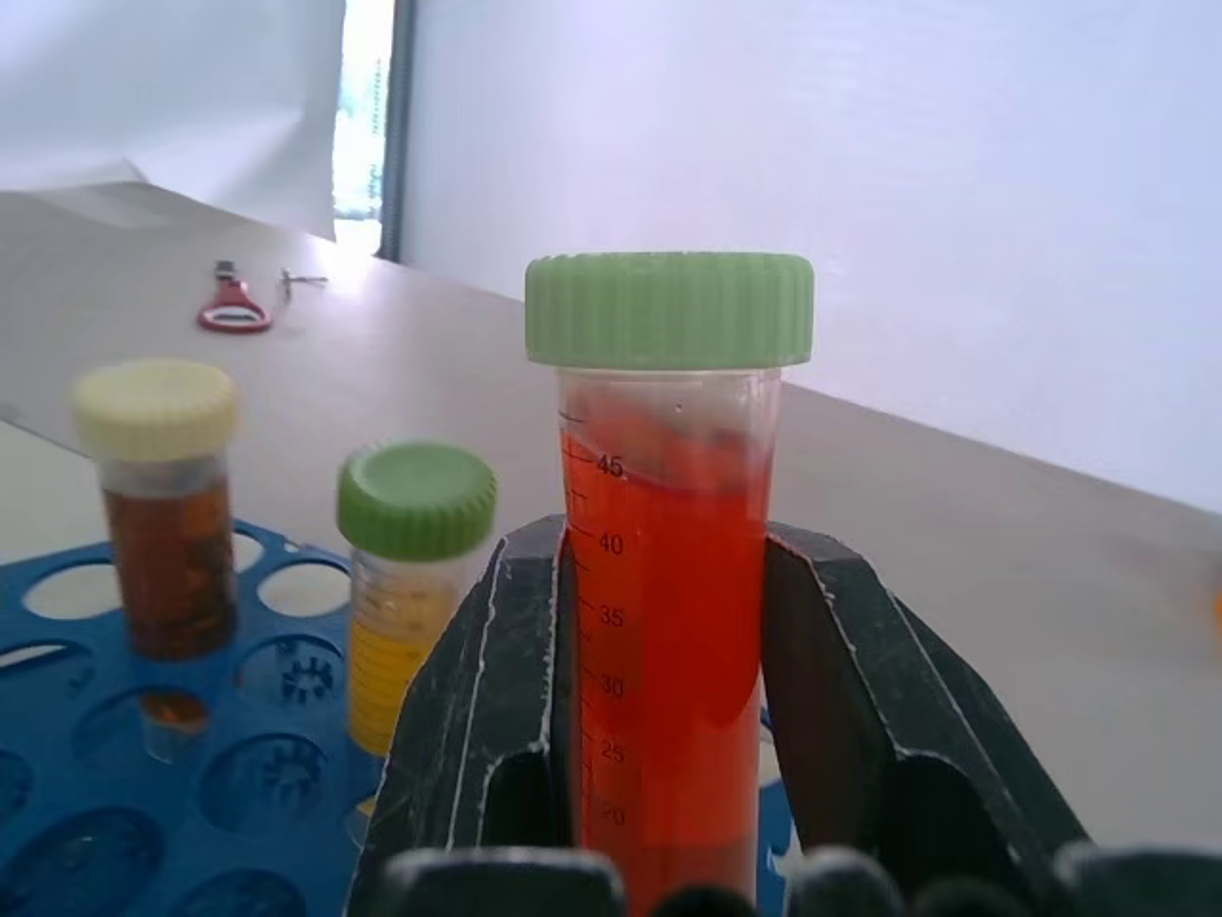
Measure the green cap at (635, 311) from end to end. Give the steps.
Physical span ≈ 3.1 cm
Edges: (526, 311), (812, 311)
Apparent span = 812 − 526 = 286 px
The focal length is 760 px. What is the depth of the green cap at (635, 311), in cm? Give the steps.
Distance from the camera = focal length × physical span / apparent span = 760 × 3.1 / 286 = 8.2 cm
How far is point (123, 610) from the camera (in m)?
0.194
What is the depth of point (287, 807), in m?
0.166
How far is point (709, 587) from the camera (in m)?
0.086
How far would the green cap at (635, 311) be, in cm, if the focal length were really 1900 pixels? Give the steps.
Distance from the camera = focal length × physical span / apparent span = 1900 × 3.1 / 286 = 20.6 cm
